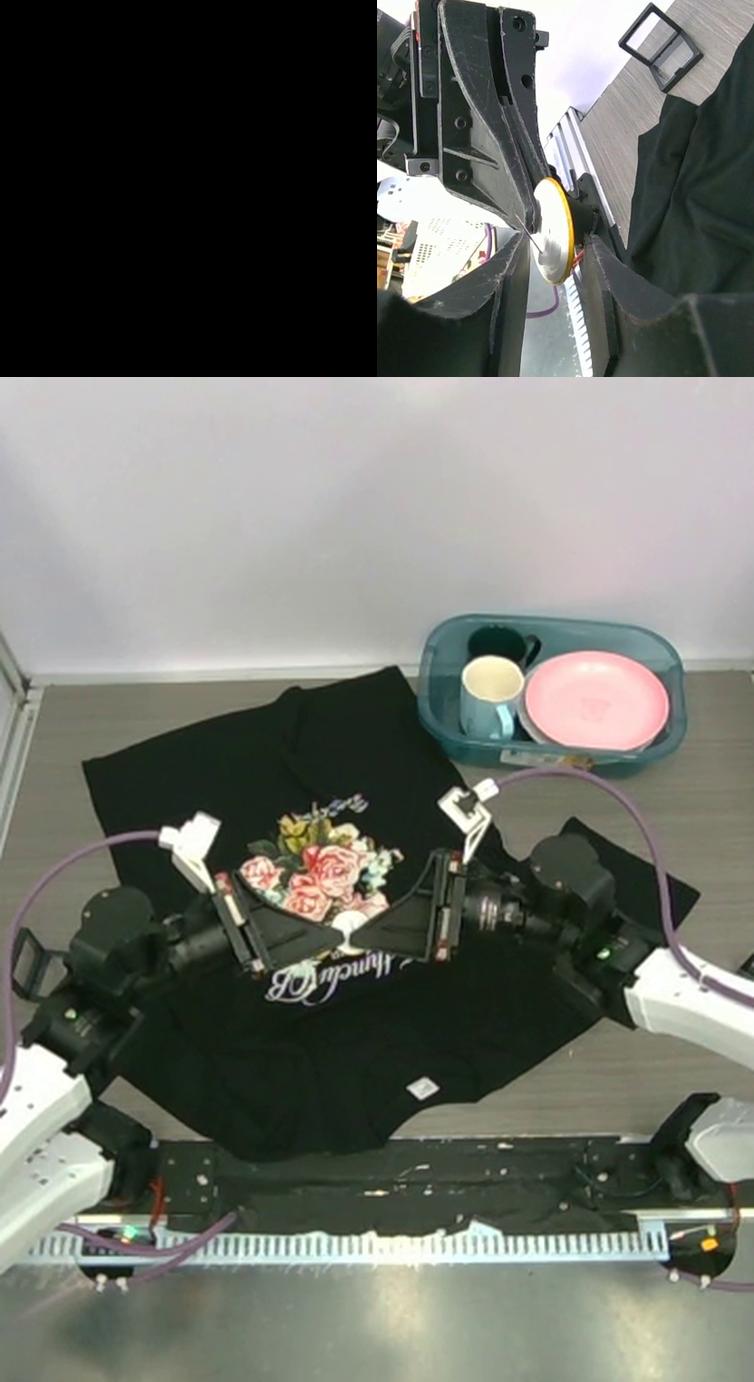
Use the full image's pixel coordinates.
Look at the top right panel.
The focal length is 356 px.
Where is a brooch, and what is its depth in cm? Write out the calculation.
Position in the image: (559, 230)
Endpoints: (549, 177), (554, 284)
Size in the image = √((554 − 549)² + (284 − 177)²) = 107 px
Real size ≈ 4.4 cm
Depth = focal length × real size ÷ size in the image = 356 × 4.4 ÷ 107 = 14.6 cm
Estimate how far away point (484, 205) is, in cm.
18.6
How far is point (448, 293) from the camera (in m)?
0.082
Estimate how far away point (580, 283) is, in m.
0.502
